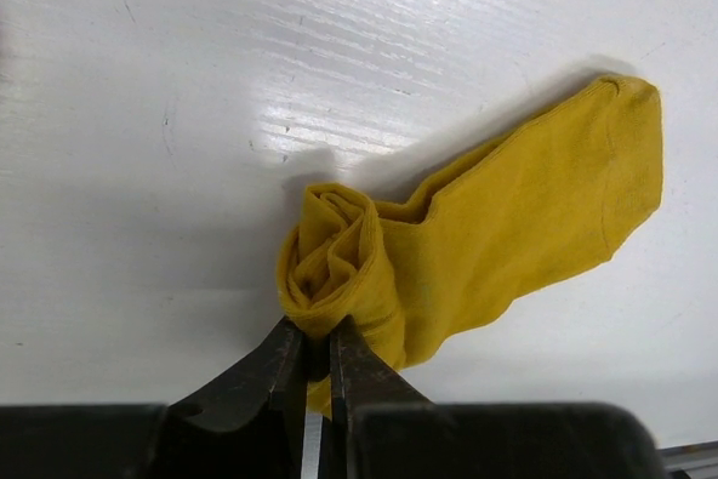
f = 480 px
Query: Horizontal alignment with the yellow sock located at (526, 211) requires moving which way, left or right?
Result: right
Query: Along the line the hand is pointing, how far ahead of the fingertips does the yellow sock located at (526, 211) lie?
Result: ~3.9 centimeters
